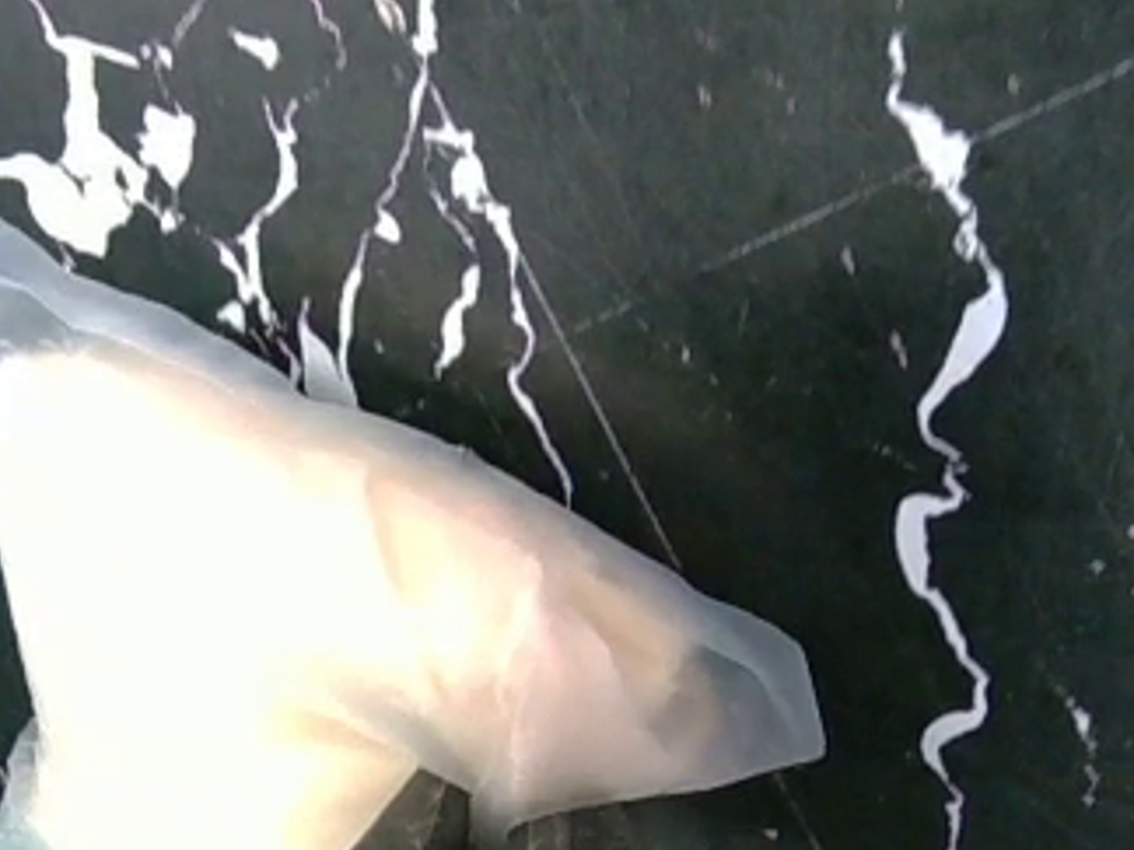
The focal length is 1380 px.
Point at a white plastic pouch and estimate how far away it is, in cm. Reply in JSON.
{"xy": [285, 603], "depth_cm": 13.8}
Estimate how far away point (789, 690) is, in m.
0.141
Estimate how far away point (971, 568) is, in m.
0.131
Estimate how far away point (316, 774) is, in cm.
14.8
